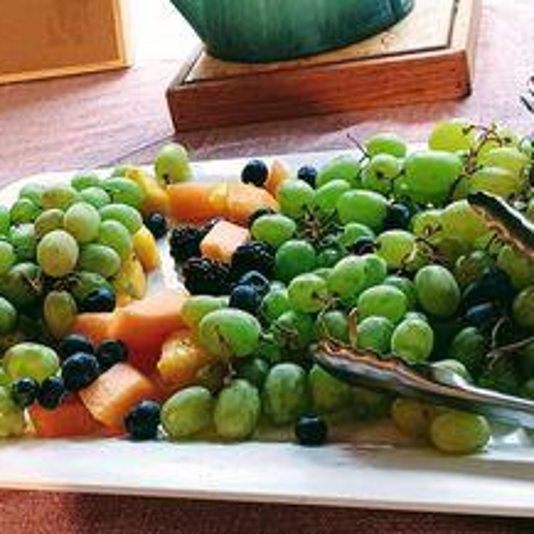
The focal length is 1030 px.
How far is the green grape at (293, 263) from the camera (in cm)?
59.8
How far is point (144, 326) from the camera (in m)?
0.581
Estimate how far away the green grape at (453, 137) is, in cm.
65.8
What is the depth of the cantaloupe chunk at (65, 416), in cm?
54.5
